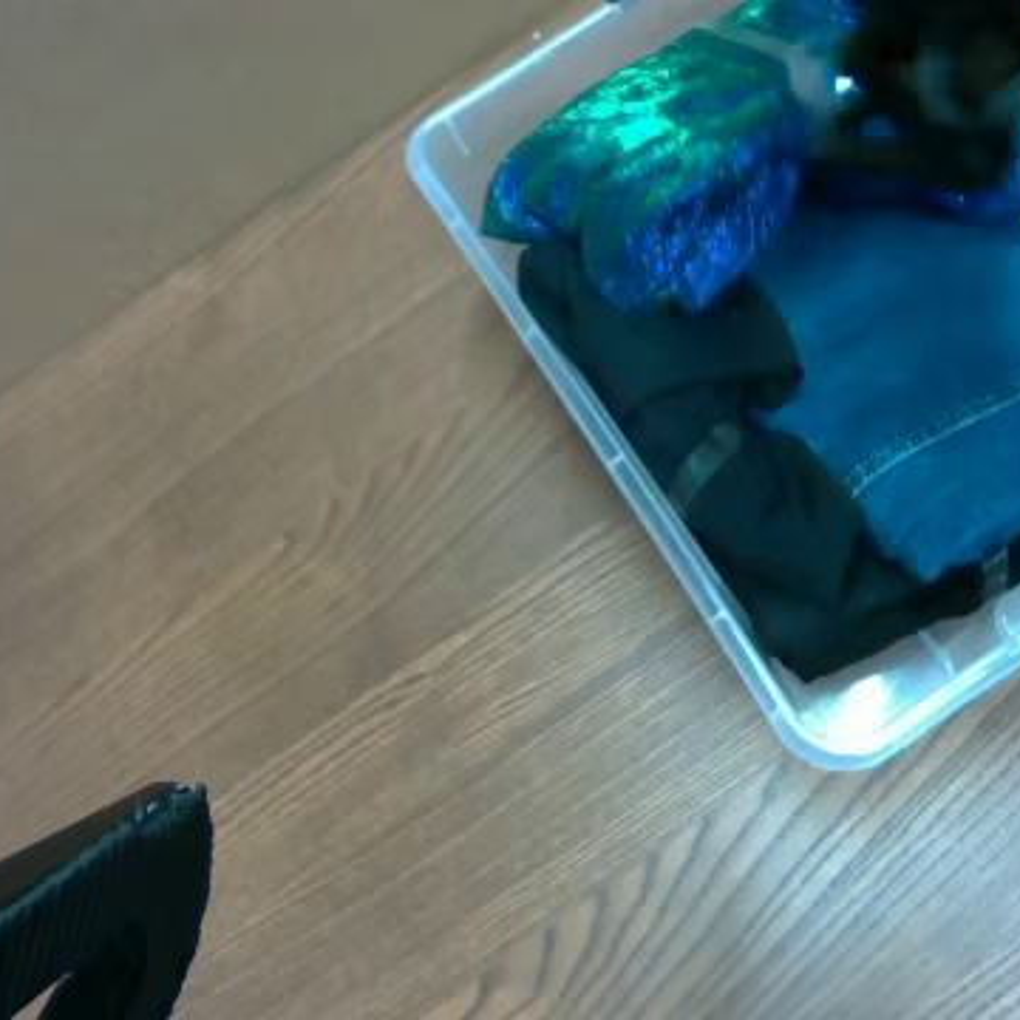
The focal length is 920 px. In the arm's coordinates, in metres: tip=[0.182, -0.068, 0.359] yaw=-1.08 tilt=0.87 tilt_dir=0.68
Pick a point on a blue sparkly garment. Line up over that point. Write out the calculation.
Blue sparkly garment: pixel (655, 179)
Spot straight below the gripper: (809, 884)
Gap right in the picture ≈ -0.044 m
Gap up in the picture ≈ 0.282 m
Picture right, in the arm's axes = (cos(yaw), sin(yaw)) = (cos(-1.08), sin(-1.08)) = (0.471, -0.882)
Picture up, in the arm's axes = (-sin(yaw), cos(yaw)) = (0.882, 0.471)
Move = gap right × picture right + gap up × picture up = -0.044 × (0.471, -0.882) + 0.282 × (0.882, 0.471) = (0.228, 0.172) m
Target = tip + move = (0.182, -0.068) + (0.228, 0.172) = (0.410, 0.104) m
Distance to move = √(0.228² + 0.172²) = 0.286 m
Lined up before moving (within 0.02 m)? 0.286 ≥ 0.02, so no
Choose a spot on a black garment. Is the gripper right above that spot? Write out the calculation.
Black garment: pixel (681, 369)
Spot straight below the gripper: (809, 884)
Gap right in the picture ≈ -0.039 m
Gap up in the picture ≈ 0.206 m
Picture right, in the arm's axes = (cos(yaw), sin(yaw)) = (cos(-1.08), sin(-1.08)) = (0.471, -0.882)
Picture up, in the arm's axes = (-sin(yaw), cos(yaw)) = (0.882, 0.471)
Move = gap right × picture right + gap up × picture up = -0.039 × (0.471, -0.882) + 0.206 × (0.882, 0.471) = (0.163, 0.131) m
Target = tip + move = (0.182, -0.068) + (0.163, 0.131) = (0.345, 0.063) m
Distance to move = √(0.163² + 0.131²) = 0.209 m
Lined up (within 0.02 m)? 0.209 ≥ 0.02, so no
